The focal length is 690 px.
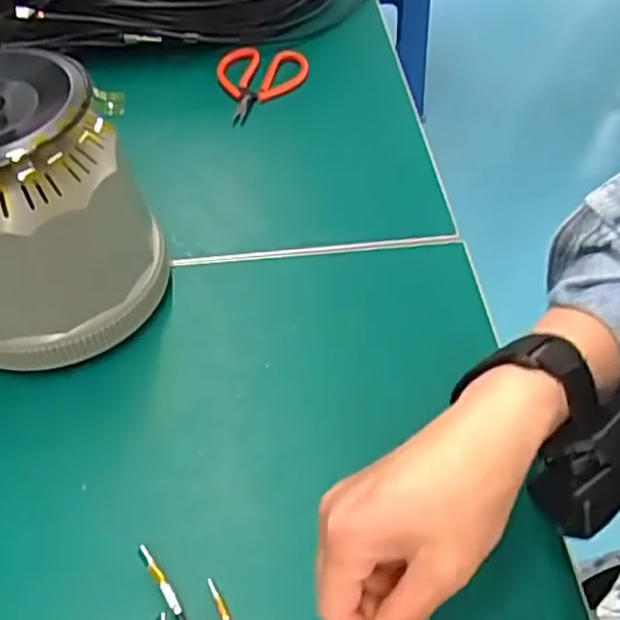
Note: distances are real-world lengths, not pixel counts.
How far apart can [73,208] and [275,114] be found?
0.32 meters

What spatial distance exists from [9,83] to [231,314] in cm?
19.3

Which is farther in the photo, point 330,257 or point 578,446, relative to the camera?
point 330,257

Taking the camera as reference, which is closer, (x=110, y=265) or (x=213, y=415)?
(x=213, y=415)

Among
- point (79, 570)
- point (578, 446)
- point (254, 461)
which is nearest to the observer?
point (578, 446)

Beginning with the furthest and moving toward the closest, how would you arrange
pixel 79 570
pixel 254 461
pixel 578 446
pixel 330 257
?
pixel 330 257
pixel 254 461
pixel 79 570
pixel 578 446

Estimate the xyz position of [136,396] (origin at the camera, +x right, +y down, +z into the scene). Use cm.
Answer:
(-11.1, 5.5, 42.4)

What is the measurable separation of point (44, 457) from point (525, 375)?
0.27 metres

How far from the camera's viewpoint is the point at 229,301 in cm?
48.1

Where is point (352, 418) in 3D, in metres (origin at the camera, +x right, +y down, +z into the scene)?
(0.025, 0.069, 0.426)

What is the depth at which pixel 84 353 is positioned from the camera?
427 millimetres

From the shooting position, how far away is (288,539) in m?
0.36

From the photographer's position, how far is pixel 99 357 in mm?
439

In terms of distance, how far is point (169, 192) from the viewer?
56.2 centimetres

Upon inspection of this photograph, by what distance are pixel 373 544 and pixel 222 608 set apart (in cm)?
10.7

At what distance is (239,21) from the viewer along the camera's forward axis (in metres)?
0.70

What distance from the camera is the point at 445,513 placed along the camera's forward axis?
0.28m

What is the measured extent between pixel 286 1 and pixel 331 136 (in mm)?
155

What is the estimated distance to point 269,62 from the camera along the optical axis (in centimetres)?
69.9

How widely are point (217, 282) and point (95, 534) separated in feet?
0.67

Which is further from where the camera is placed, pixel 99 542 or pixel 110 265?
pixel 110 265

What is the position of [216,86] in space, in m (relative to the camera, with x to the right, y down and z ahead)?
(-0.091, -0.204, 0.669)

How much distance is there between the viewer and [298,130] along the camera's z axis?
67.0 cm
